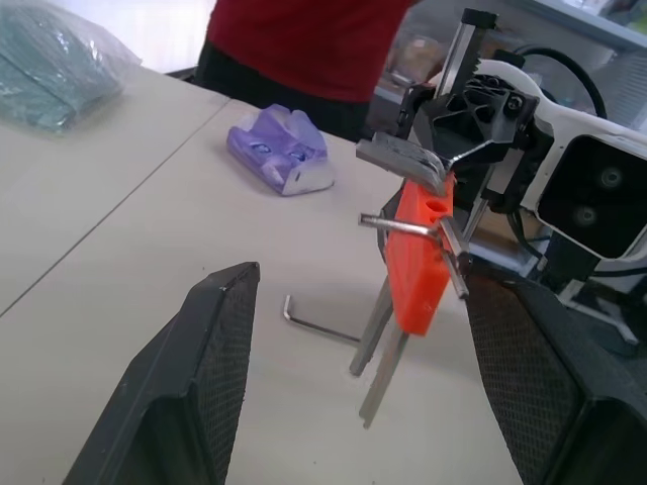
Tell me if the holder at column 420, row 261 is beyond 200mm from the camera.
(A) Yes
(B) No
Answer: (B)
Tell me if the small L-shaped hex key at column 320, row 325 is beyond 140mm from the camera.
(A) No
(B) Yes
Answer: (B)
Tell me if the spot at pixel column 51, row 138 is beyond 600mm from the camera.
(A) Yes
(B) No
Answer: (B)
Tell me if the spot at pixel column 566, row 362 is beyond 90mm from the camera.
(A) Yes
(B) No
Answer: (B)
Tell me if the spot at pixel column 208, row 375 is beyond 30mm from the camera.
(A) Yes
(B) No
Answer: (A)
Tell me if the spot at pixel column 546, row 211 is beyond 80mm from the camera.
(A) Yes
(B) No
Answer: (A)
